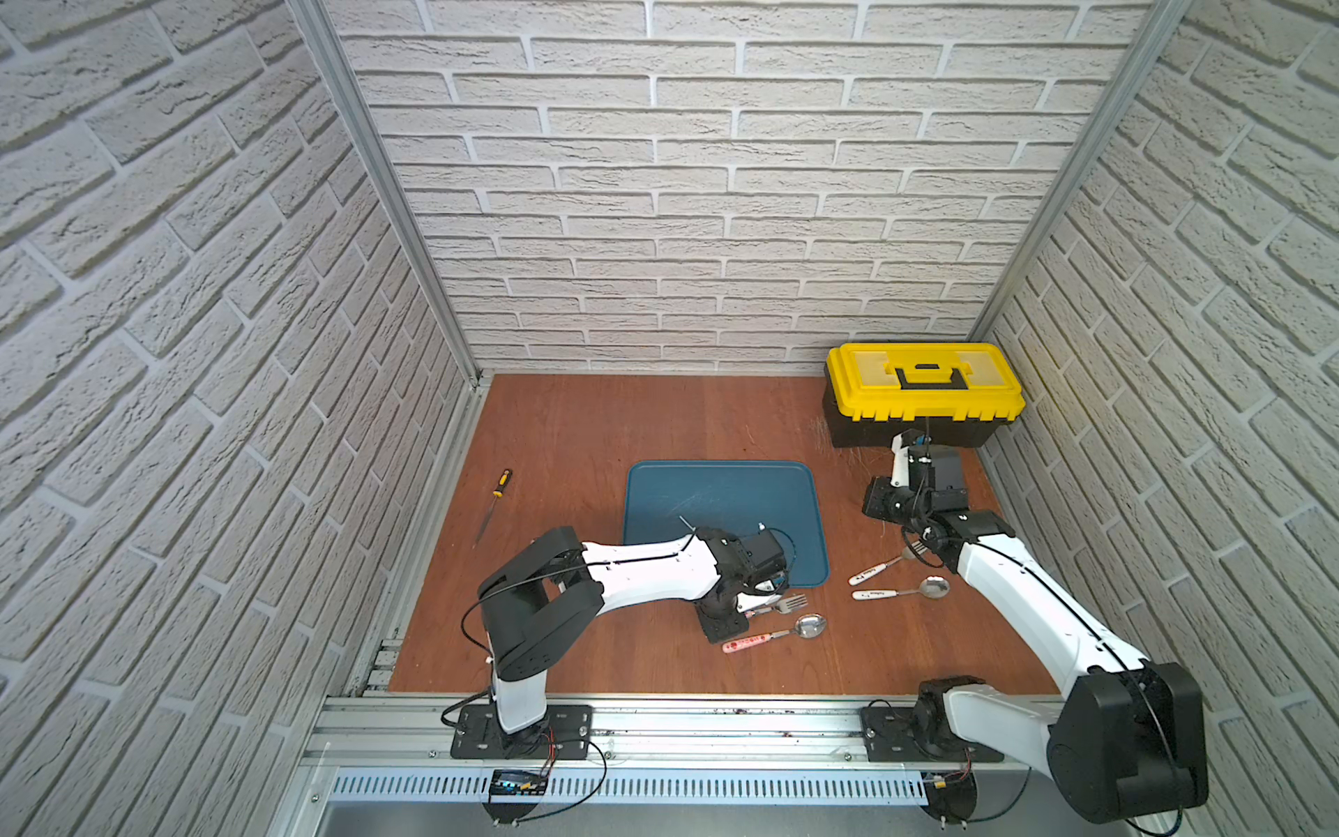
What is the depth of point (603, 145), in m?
0.857
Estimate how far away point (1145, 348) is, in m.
0.740
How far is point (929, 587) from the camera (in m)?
0.889
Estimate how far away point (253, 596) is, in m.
0.643
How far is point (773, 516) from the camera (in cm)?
98.6
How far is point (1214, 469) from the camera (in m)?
0.644
